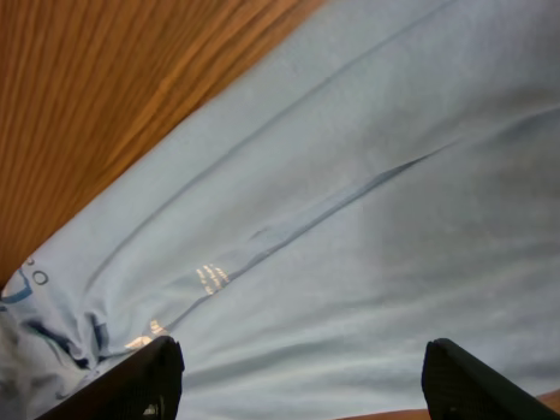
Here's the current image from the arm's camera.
> How far is the cloth at x=421, y=190 from the end of the gripper fingers?
12.7 cm
